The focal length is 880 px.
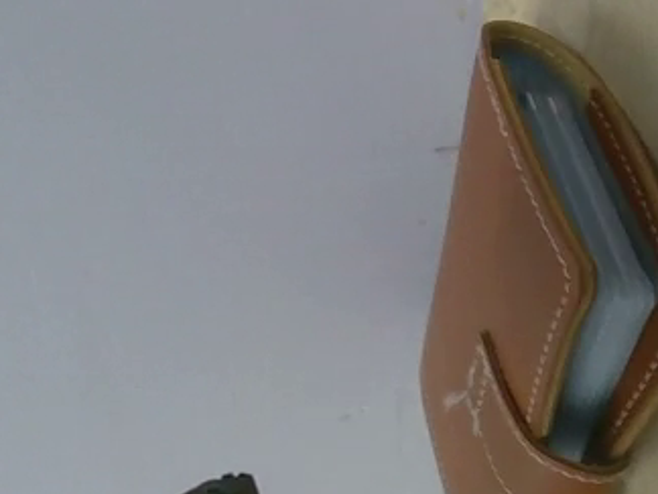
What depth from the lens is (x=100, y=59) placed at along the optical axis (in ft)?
0.648

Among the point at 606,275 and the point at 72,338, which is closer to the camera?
the point at 606,275

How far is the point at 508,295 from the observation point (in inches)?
6.43

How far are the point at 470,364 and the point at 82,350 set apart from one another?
97 millimetres

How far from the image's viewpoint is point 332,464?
264 mm

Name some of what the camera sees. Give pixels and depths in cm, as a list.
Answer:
- card holder (557, 299): 14.2 cm

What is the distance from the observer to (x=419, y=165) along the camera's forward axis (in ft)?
0.747

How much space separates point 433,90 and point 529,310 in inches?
3.28

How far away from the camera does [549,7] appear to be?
18.2 cm

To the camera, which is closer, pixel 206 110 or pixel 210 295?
pixel 206 110

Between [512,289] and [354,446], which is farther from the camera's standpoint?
[354,446]

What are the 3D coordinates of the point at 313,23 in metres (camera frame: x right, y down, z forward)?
(-0.002, -0.049, 0.205)

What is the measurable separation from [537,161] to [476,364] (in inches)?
1.97

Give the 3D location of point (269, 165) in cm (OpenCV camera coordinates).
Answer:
(-1.3, -1.9, 21.8)

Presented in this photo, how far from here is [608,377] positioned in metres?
0.149

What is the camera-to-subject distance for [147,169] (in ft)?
0.690

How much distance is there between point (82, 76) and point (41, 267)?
1.77 inches

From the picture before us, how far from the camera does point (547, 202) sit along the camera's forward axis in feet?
0.475
